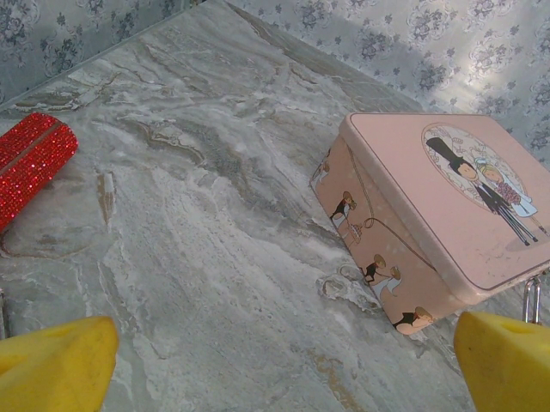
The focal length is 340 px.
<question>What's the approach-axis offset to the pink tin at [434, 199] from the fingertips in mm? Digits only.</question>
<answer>169</answer>
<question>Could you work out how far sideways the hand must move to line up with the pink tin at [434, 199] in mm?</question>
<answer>116 to the right</answer>
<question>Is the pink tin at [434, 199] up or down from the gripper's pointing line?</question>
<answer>down</answer>
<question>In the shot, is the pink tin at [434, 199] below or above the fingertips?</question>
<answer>above</answer>
